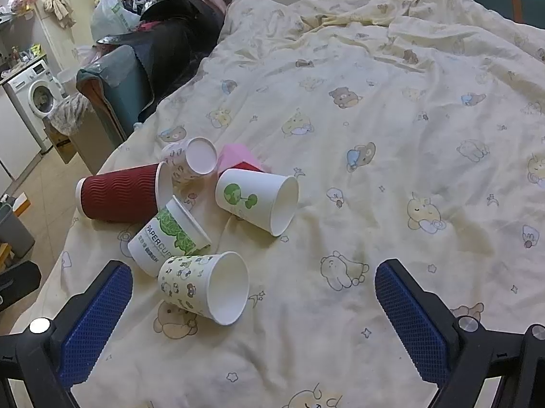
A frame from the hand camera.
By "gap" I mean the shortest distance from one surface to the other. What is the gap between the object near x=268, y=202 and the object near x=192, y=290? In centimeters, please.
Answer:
4.4 centimeters
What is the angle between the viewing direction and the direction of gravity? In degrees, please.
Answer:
46 degrees
